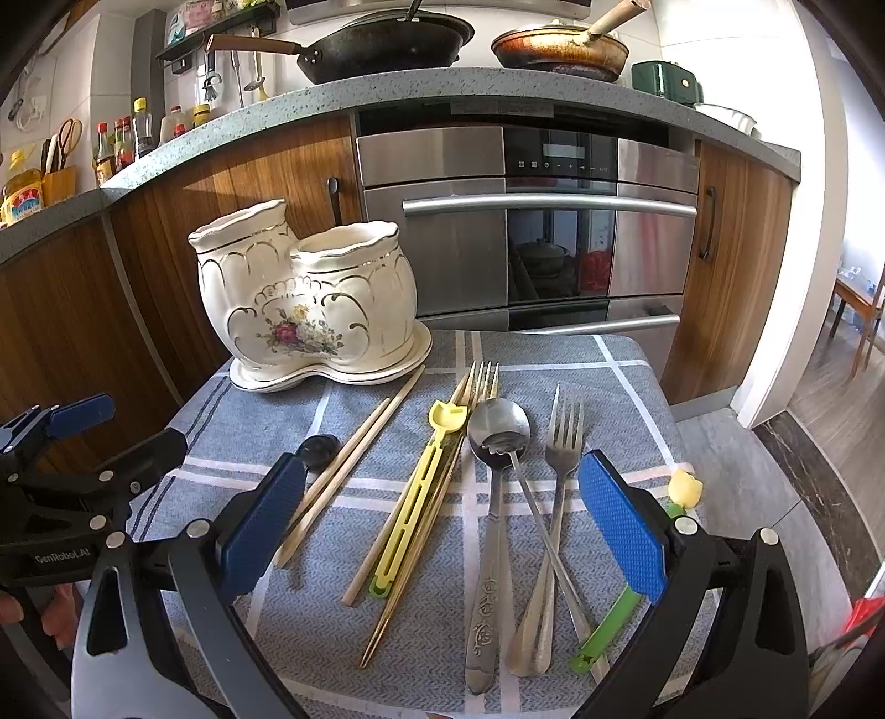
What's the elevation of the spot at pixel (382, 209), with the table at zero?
about 9.8 centimeters
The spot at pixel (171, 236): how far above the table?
about 14.5 centimeters
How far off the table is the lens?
about 16.9 centimeters
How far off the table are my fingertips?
about 6.5 centimeters
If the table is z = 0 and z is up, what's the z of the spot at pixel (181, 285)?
about 5.9 centimeters
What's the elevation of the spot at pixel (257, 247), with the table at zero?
about 12.8 centimeters
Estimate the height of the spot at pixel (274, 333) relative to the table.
about 6.4 centimeters
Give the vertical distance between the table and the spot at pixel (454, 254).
about 1.7 centimeters
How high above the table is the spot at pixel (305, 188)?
about 15.0 centimeters
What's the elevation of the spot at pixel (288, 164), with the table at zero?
about 19.1 centimeters
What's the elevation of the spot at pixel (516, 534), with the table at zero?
about 0.0 centimeters
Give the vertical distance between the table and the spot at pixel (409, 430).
about 0.0 centimeters
